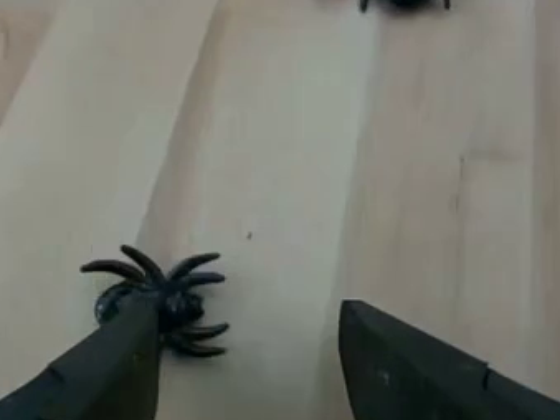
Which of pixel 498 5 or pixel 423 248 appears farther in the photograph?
pixel 498 5

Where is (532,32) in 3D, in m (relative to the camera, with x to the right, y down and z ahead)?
(0.070, -0.050, 0.164)

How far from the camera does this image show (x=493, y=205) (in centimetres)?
13.8

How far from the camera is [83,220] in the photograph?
122mm

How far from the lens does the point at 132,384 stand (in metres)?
0.08

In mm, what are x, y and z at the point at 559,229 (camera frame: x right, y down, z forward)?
(66, 5, 138)

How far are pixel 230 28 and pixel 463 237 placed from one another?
3.25 inches

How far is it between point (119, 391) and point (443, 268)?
0.278ft

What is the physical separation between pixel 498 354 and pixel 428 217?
0.112 ft

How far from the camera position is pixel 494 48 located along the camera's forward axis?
160 mm

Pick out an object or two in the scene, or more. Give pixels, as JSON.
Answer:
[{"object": "black spider", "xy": [162, 295]}]

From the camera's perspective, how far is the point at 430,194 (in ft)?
0.45

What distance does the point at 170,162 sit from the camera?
0.13m

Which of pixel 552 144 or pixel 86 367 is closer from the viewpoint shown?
pixel 86 367

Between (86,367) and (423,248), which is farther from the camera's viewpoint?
(423,248)

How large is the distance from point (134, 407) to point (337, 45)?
0.11 meters

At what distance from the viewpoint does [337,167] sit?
0.450ft

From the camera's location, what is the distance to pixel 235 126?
0.453 feet
